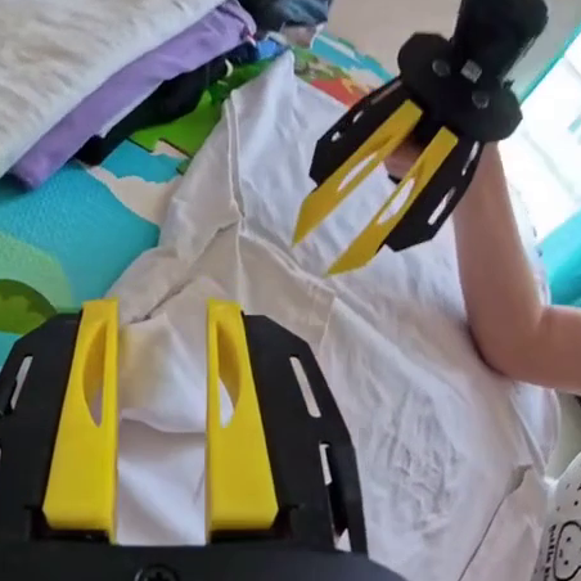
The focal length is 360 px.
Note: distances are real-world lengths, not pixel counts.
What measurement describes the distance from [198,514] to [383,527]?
0.155 metres

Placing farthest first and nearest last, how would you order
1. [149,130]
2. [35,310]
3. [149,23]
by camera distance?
[149,130]
[149,23]
[35,310]

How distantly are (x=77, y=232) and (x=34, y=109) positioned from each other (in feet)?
0.325

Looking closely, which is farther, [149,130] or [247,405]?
[149,130]

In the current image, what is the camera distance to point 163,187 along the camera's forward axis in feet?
1.001

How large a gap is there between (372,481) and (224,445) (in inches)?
9.43

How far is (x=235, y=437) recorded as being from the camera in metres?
0.075

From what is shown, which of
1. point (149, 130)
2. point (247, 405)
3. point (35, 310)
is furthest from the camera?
point (149, 130)

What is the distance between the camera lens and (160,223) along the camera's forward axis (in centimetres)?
28.3

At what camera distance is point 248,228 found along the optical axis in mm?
316

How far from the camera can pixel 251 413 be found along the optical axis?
0.268ft

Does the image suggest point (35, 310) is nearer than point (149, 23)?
Yes

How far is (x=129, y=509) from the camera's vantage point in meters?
0.166

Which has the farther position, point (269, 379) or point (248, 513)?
point (269, 379)

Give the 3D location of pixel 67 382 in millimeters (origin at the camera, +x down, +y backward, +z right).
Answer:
(23, -74, -52)

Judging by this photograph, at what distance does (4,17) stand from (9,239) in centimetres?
22.5

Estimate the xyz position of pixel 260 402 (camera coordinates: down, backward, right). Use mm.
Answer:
(27, -85, -6)

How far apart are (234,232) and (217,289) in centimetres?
5.8

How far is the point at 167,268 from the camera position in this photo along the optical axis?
0.251 metres

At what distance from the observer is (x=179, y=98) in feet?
1.088

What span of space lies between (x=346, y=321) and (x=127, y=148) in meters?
0.258

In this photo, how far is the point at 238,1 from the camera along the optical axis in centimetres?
40.9

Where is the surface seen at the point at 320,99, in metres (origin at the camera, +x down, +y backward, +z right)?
(-0.295, -0.540, 0.063)
